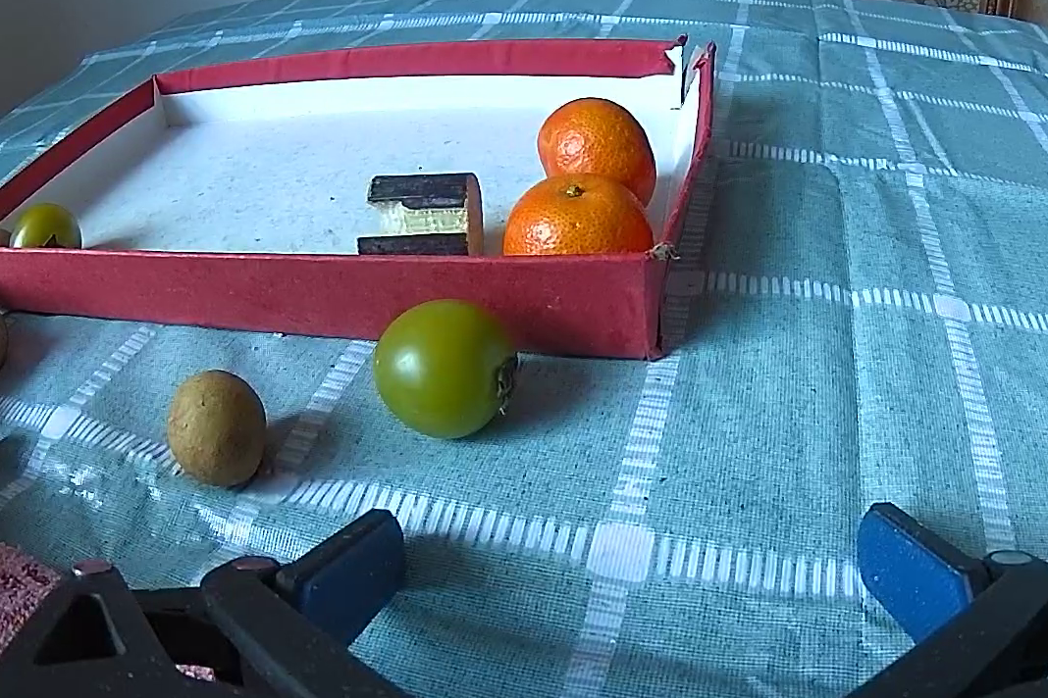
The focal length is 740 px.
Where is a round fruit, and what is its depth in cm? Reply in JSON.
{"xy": [446, 369], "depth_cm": 16.5}
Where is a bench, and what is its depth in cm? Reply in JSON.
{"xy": [984, 376], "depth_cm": 19.8}
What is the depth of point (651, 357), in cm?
20.3
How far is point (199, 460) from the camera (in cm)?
15.4
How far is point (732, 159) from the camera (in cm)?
30.4
